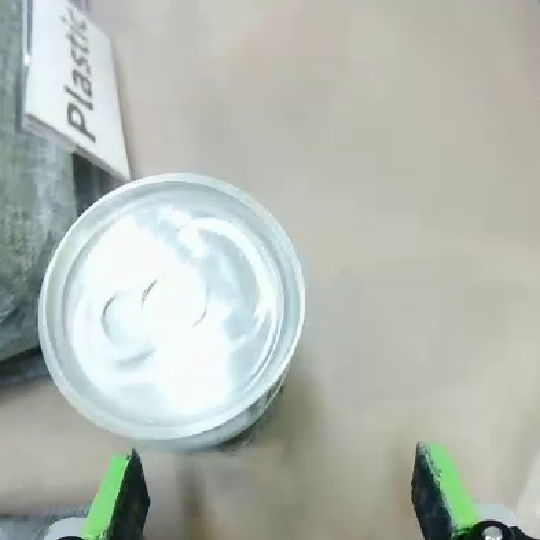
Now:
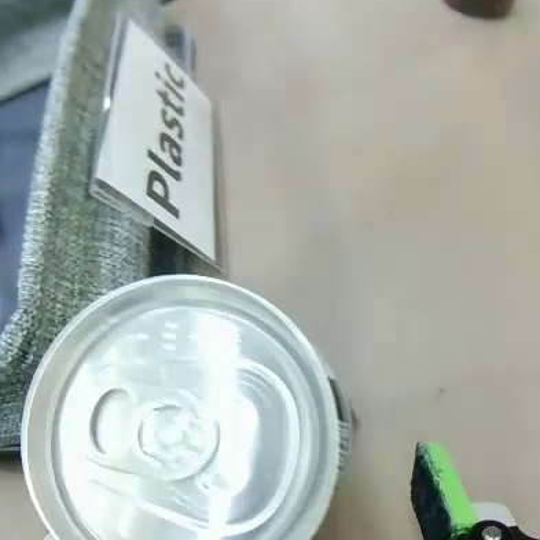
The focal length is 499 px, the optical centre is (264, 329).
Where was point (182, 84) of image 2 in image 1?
[83, 26]
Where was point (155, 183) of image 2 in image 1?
[73, 114]
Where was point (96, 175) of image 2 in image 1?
[26, 110]
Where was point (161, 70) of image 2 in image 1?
[66, 16]
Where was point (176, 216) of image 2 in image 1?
[93, 140]
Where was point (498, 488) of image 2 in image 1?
[411, 346]
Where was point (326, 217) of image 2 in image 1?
[227, 131]
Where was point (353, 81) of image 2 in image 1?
[241, 10]
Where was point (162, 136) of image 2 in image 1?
[74, 73]
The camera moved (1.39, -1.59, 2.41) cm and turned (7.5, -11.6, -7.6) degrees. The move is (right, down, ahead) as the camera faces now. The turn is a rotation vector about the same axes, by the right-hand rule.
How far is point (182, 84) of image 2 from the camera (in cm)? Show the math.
In image 1: (83, 26)
Lens distortion: too large to triangulate
Estimated depth ≈ 24.6 cm
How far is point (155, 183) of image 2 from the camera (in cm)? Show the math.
In image 1: (73, 114)
Lens distortion: too large to triangulate
Estimated depth ≈ 19.9 cm
